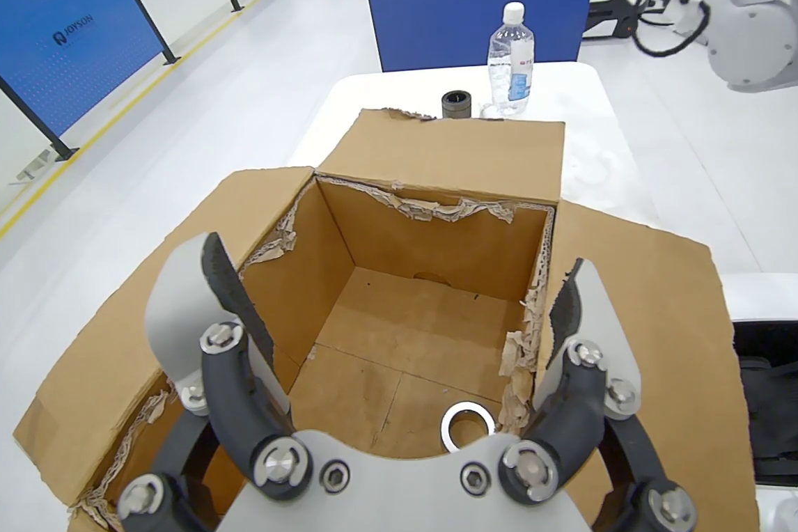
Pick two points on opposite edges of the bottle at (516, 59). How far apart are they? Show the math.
Actual size ≈ 7.8 cm
Opposite edges: (488, 59), (533, 60)
Apparent size = √((533 − 488)² + (60 − 59)²) = 45 px
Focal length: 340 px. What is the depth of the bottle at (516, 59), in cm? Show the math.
Distance = focal length × actual size ÷ apparent size = 340 × 7.8 ÷ 45 = 58.9 cm
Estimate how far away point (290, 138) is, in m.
1.90
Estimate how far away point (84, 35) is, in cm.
215.6
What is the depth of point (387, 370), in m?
0.36
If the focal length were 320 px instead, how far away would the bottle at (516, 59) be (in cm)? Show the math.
Distance = focal length × actual size ÷ apparent size = 320 × 7.8 ÷ 45 = 55.5 cm
